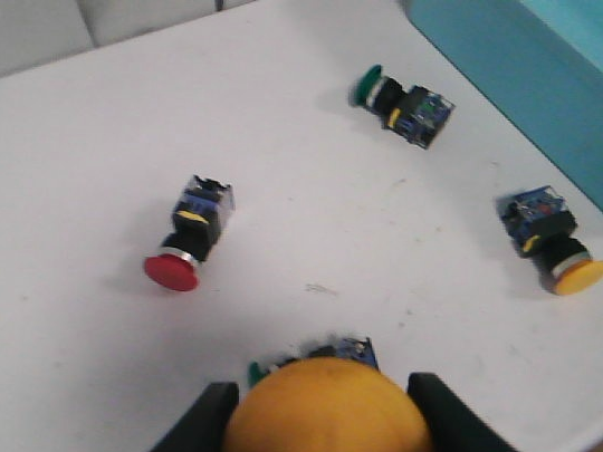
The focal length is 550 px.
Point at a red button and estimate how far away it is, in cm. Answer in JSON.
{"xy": [169, 270], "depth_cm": 35.0}
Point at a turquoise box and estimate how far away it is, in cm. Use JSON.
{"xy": [555, 61], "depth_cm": 39.8}
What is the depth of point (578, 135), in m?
0.41
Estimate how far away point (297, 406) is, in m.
0.09
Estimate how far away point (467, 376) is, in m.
0.36
